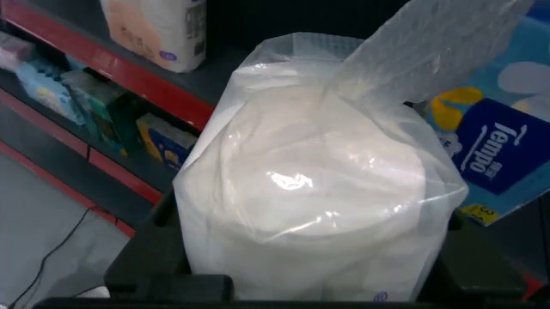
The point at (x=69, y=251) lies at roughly 108 centimetres from the camera.
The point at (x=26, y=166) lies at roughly 115 centimetres from the camera.
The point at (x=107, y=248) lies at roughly 109 centimetres from the camera.
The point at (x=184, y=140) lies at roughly 73 centimetres from the camera.
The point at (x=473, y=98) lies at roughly 28 centimetres from the camera.
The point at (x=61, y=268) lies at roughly 105 centimetres from the camera.
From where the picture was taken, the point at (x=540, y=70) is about 24 centimetres away.
